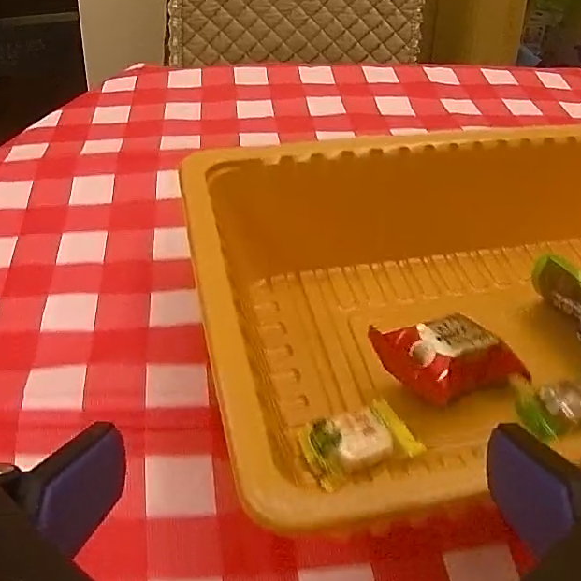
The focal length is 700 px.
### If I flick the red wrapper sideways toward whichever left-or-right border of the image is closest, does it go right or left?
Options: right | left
right

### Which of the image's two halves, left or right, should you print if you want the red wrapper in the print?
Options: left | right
right

